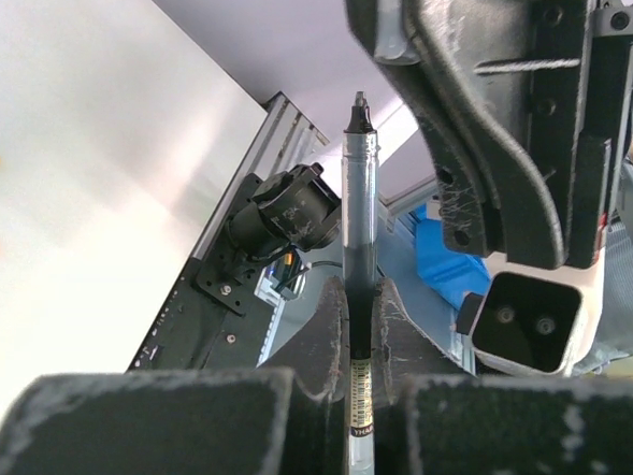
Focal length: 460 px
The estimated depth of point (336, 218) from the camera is forty-nine centimetres.
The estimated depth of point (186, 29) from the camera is seventy-three centimetres.
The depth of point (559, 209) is seventeen centimetres.
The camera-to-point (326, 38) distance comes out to seventy centimetres.
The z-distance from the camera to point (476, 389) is three centimetres.
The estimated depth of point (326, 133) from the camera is eighty-three centimetres.
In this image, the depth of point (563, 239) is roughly seventeen centimetres.
